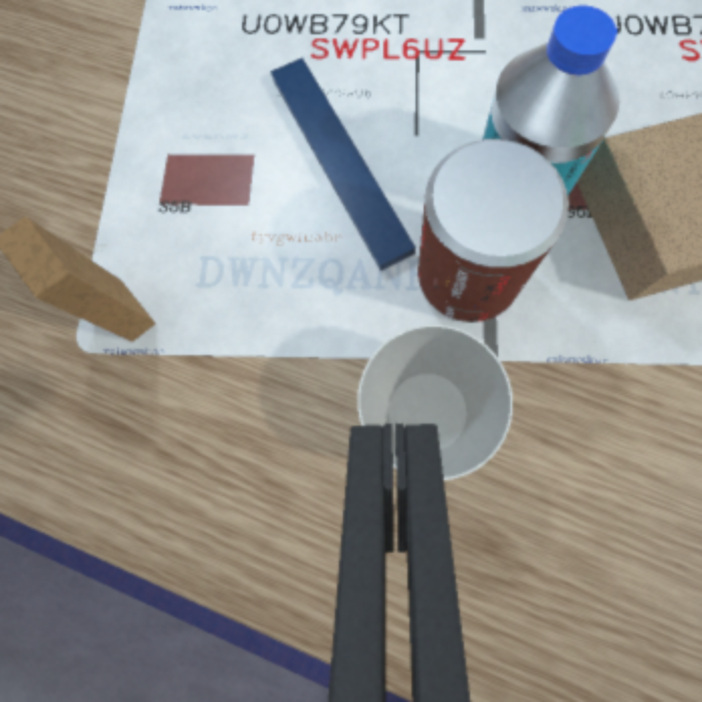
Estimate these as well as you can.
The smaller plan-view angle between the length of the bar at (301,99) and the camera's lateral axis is 63 degrees.
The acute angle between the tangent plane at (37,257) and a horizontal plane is 1 degree.
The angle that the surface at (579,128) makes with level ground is 53 degrees.
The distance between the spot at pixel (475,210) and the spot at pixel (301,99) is 21.3cm.
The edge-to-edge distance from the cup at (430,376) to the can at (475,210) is 2.5cm.
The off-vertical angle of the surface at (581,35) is 90 degrees.
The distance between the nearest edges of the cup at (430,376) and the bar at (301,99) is 7.2cm.
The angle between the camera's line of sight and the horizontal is 76 degrees.
